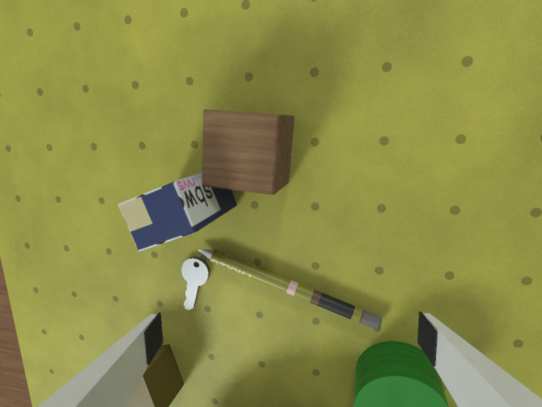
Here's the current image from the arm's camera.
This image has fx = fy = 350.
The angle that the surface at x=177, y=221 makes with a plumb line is 90°.
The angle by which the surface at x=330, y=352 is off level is 0°.
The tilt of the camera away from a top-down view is 20°.
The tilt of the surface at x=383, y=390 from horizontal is 0°.
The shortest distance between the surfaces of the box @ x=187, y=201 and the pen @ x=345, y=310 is 1.7 cm.
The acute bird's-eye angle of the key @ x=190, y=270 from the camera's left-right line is 84°.
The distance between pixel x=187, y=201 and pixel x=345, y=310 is 10.6 cm.
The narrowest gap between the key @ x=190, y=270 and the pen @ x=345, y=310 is 0.5 cm.
